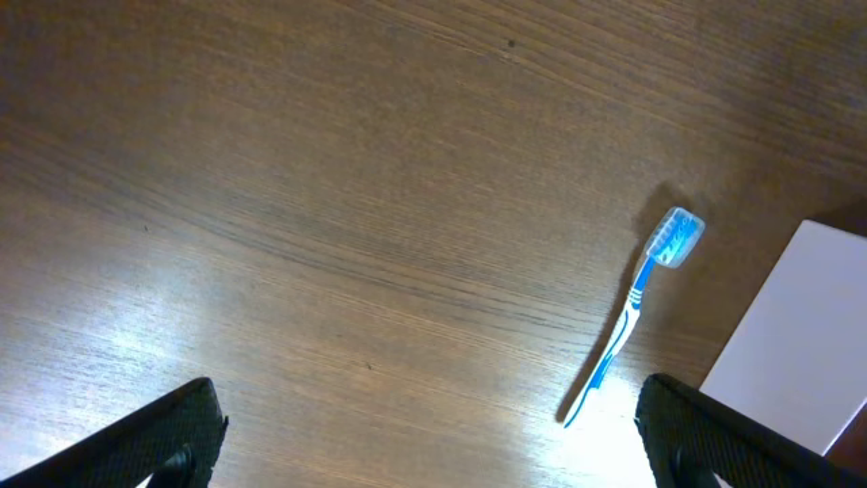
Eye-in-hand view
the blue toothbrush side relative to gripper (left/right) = right
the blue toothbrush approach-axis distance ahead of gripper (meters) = 0.181
